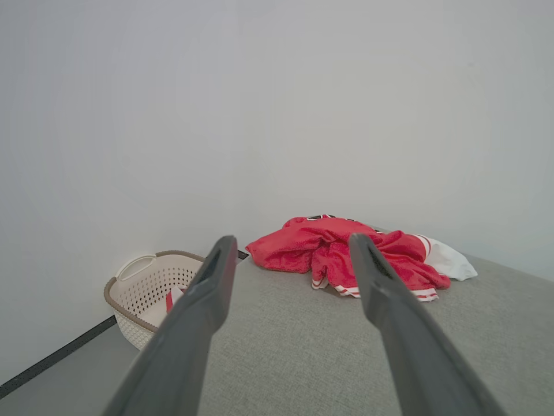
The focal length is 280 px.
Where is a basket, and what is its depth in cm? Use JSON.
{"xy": [135, 292], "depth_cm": 69.6}
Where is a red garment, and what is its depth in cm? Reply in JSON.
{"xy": [304, 247], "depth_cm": 39.9}
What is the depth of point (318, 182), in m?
0.789
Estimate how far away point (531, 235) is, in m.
0.607
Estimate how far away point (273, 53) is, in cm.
72.6
